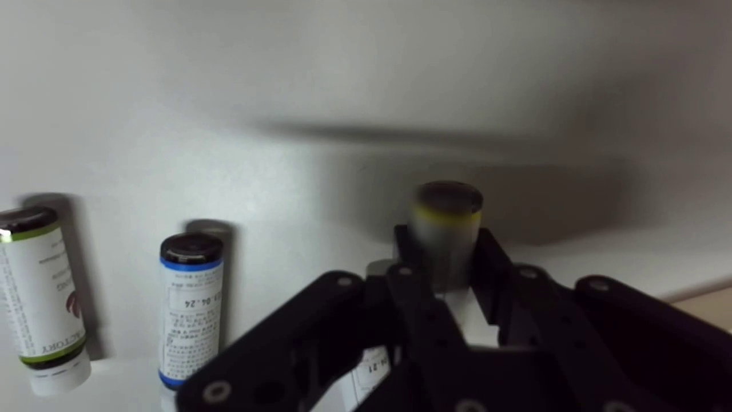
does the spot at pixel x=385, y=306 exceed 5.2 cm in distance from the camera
yes

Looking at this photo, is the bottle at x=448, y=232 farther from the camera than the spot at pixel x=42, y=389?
no

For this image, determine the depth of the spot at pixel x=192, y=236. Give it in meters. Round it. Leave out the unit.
0.17

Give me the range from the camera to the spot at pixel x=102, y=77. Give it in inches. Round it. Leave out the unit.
6

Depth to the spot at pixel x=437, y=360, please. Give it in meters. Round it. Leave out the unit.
0.08

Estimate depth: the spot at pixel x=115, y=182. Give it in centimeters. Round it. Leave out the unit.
17

